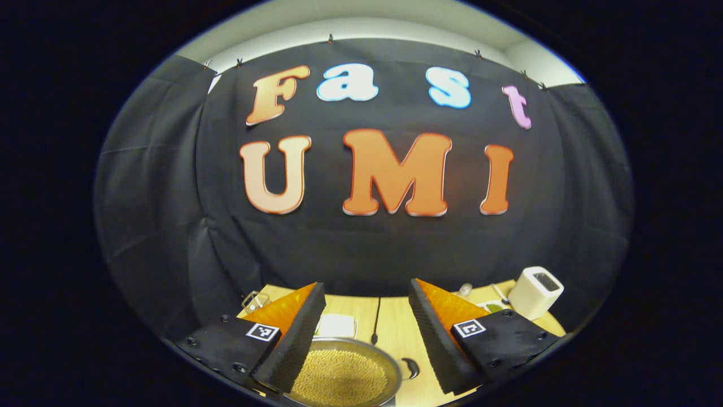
Please compute the straight-line distance between the point at (458, 236) and the point at (289, 192). I need it in inches. No need to be exact. Spell it out.
twenty-four inches
Which of the point at (238, 282) and the point at (508, 233) is at the greater distance from the camera?
the point at (238, 282)
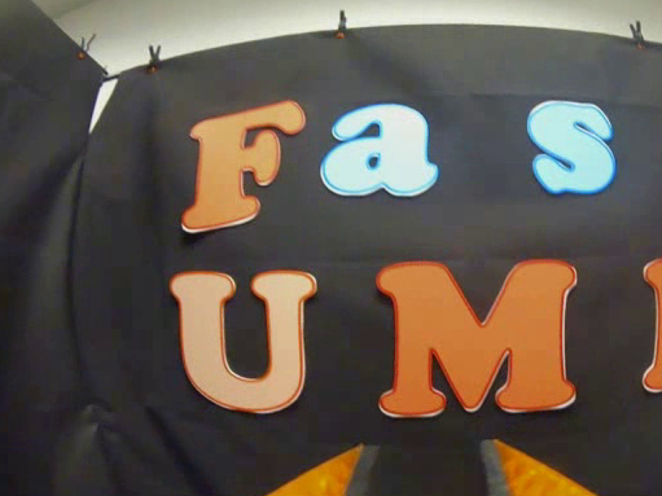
Please compute the straight-line distance between the point at (156, 298) and the point at (445, 227). I need it in inches. No need to be exact. Spell it out.
fourteen inches
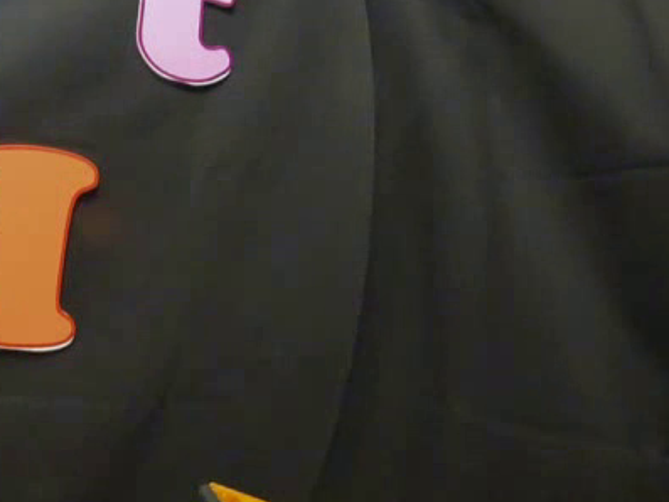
Please compute the straight-line distance between the point at (145, 479) and the point at (307, 103). I need it in inches. No need to be exact. Spell it out.
twenty-five inches
